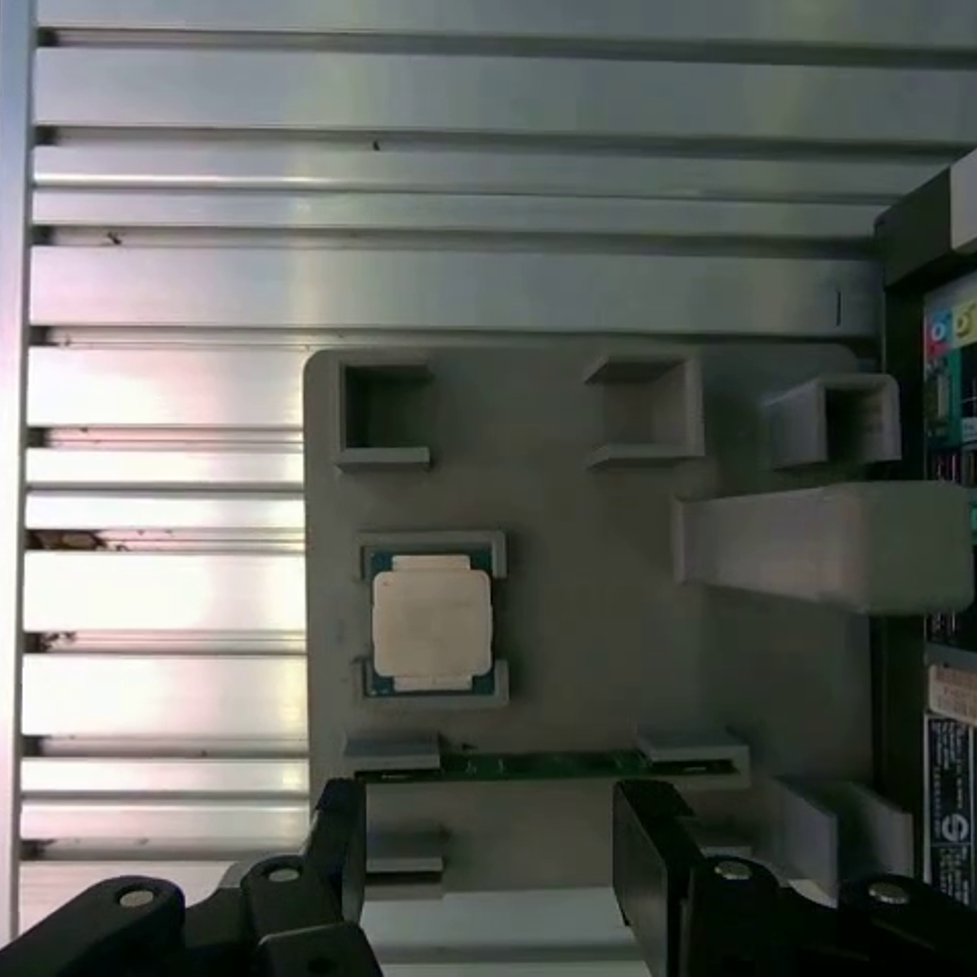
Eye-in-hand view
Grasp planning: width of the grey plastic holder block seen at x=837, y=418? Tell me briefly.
Looks like 1.7 in.
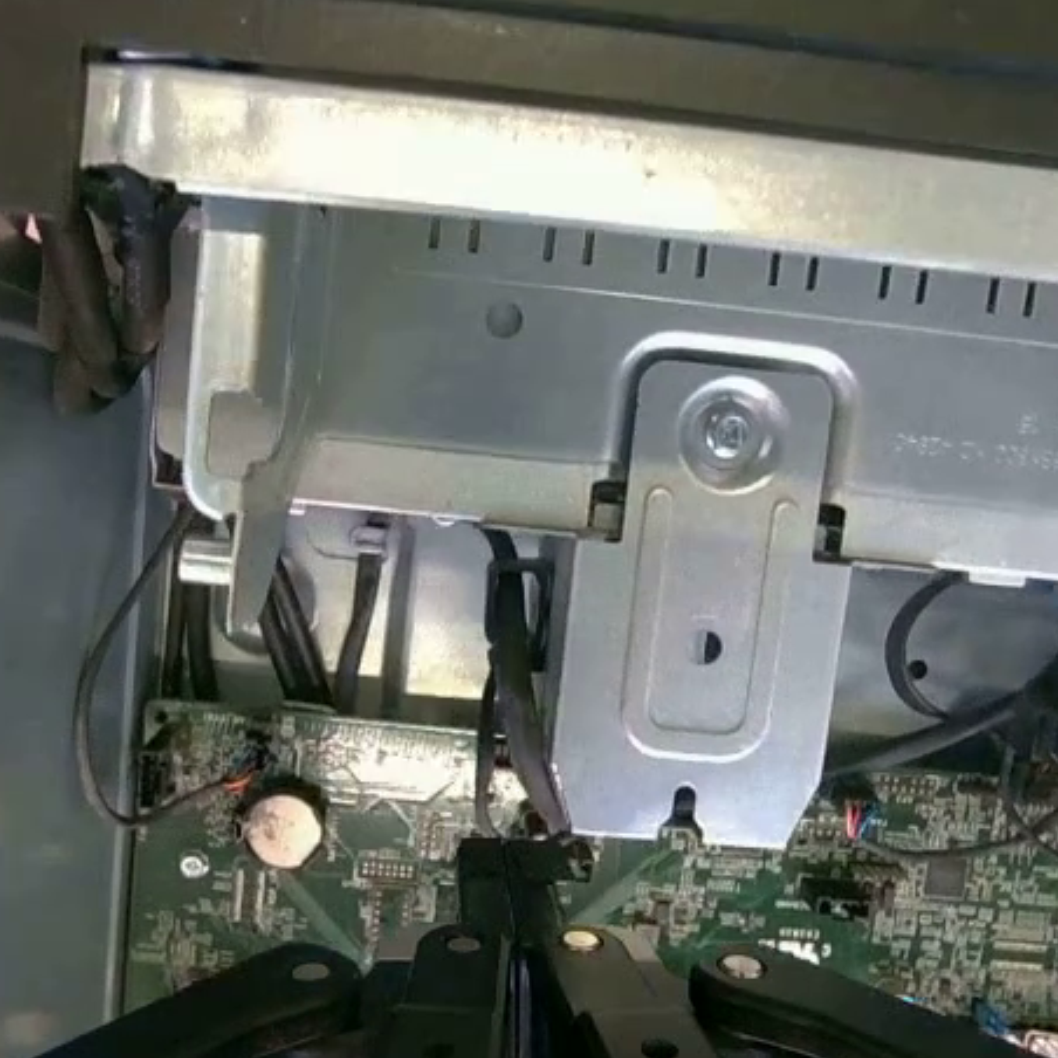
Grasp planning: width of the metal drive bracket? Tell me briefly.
Looks like 2.0 in.
